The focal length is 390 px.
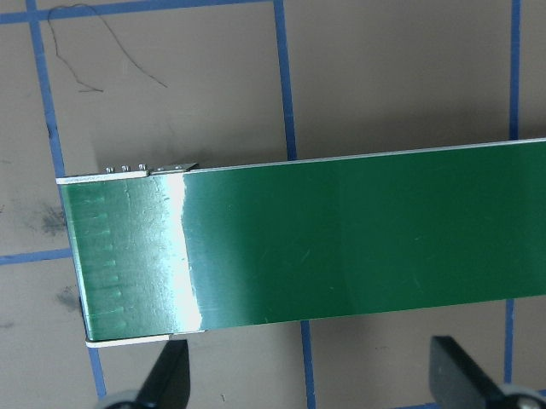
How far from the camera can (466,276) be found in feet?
1.238

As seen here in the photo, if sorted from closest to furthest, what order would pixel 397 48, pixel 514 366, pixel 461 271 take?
pixel 461 271 → pixel 397 48 → pixel 514 366

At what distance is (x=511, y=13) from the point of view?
1.328 ft

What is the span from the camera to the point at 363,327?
45.6cm

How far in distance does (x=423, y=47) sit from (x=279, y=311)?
0.999ft

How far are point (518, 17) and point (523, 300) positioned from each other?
0.312 m

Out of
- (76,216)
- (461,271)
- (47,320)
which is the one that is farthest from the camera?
(47,320)

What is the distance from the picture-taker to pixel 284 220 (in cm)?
36.0

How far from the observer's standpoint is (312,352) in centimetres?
45.8

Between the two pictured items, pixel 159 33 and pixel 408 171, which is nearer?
pixel 408 171

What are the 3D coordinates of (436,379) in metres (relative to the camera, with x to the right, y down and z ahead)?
(0.057, 0.063, 0.140)

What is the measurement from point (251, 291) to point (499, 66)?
34.6cm

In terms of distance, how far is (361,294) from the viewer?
373 mm

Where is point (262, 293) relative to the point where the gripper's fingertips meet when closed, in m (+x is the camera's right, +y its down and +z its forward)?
(-0.025, 0.026, 0.208)

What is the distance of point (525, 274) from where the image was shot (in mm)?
380

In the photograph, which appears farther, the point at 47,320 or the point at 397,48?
the point at 47,320

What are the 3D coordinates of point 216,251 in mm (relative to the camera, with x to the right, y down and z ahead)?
(-55, 44, 362)

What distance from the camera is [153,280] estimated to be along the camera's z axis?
0.363 metres

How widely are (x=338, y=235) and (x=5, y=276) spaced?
14.20 inches

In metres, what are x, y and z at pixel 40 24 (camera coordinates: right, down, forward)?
(-0.233, -0.177, 0.386)

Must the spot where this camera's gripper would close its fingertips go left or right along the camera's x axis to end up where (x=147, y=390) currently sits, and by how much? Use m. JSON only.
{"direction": "left", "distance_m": 0.049}

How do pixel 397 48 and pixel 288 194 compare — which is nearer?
pixel 288 194

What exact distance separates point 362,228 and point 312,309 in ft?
0.295

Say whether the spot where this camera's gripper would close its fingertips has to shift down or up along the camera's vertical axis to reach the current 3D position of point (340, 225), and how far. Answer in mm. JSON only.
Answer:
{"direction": "up", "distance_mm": 39}

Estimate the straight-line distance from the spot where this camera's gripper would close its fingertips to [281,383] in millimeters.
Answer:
338

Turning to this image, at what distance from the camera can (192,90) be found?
40.3 centimetres

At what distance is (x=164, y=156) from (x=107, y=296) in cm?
15.0
